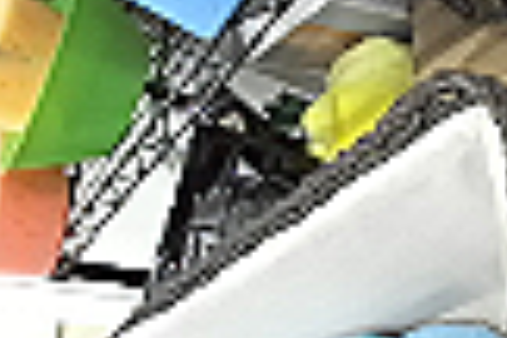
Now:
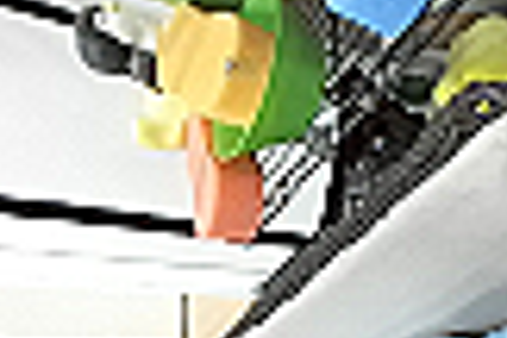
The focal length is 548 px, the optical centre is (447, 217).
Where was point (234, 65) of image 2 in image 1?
out of view
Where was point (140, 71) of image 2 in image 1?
out of view
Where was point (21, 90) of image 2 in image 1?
out of view
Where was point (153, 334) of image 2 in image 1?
out of view
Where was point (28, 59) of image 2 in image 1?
out of view
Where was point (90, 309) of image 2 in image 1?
out of view
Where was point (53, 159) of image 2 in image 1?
out of view
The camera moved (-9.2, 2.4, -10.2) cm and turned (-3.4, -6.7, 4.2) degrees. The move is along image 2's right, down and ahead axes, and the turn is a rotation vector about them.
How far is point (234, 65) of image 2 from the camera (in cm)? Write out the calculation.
In image 1: out of view, so can't triangulate
Depth by eye ≈ 55.7 cm
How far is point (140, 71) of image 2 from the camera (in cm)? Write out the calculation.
In image 1: out of view, so can't triangulate
Depth by eye ≈ 76.2 cm
